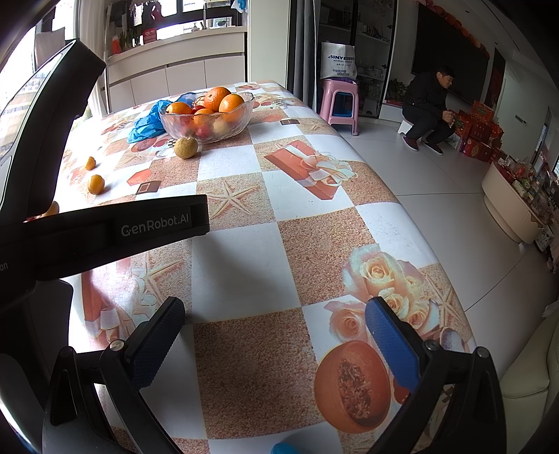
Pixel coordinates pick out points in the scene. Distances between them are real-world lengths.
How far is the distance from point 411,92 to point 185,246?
211.3 centimetres

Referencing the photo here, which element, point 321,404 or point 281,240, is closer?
point 321,404

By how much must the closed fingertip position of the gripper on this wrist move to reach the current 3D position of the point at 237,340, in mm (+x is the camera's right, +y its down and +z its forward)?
(-22, 19, -23)

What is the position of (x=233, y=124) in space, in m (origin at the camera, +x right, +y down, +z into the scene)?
(-0.051, -0.137, 0.229)

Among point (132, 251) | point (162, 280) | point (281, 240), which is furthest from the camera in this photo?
point (281, 240)

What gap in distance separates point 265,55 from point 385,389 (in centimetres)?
164.3

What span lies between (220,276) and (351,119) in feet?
5.97

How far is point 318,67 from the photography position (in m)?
1.18

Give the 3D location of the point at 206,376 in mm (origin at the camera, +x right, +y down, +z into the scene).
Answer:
(-37, 72, 92)

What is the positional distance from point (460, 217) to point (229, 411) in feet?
5.09

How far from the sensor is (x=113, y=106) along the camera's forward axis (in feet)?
3.48

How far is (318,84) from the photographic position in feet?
4.23

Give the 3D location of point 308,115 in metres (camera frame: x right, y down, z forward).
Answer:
(0.053, -0.197, 0.305)

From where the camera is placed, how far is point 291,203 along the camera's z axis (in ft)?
0.58

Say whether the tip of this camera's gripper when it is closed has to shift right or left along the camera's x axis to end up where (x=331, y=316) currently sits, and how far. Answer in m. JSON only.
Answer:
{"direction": "right", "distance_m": 0.031}

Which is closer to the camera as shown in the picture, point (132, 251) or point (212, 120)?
point (132, 251)

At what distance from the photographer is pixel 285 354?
0.10m

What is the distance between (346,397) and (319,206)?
5.50 inches

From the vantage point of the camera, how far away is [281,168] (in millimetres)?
209

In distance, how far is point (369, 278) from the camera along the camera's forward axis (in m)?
0.13

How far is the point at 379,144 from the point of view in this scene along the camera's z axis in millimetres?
1528

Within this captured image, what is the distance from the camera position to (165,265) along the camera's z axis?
5.32 inches

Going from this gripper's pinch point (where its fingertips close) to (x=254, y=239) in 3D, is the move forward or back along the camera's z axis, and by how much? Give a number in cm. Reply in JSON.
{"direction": "forward", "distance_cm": 2.2}

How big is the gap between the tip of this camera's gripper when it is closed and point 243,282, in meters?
0.02

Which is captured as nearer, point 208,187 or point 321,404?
point 321,404

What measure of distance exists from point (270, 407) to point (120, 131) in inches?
20.32

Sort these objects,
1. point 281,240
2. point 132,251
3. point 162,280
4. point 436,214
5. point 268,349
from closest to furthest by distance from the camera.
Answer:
point 132,251 → point 268,349 → point 162,280 → point 281,240 → point 436,214
